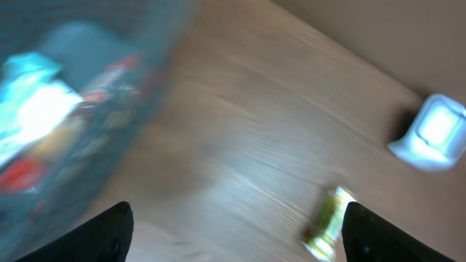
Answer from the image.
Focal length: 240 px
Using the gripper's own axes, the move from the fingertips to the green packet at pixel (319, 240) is 0.154 metres right, 0.290 metres down and 0.223 metres forward.
